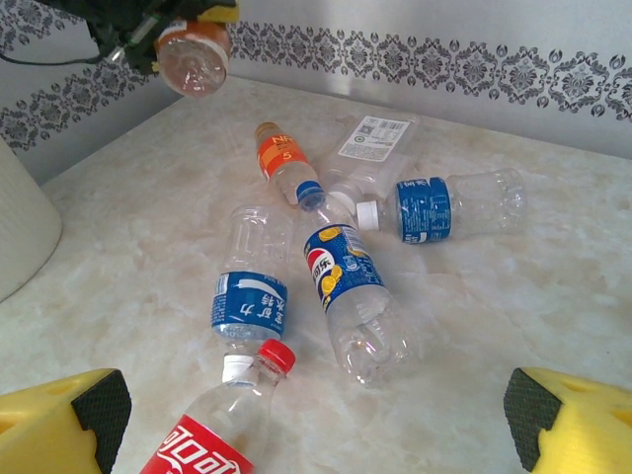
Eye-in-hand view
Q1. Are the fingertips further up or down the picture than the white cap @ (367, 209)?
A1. Down

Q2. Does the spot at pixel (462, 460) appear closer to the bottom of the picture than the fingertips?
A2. Yes

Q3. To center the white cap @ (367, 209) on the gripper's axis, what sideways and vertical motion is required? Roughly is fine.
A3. Right 53 millimeters and down 70 millimeters

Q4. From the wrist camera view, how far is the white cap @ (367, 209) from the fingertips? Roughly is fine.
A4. Around 311 millimeters

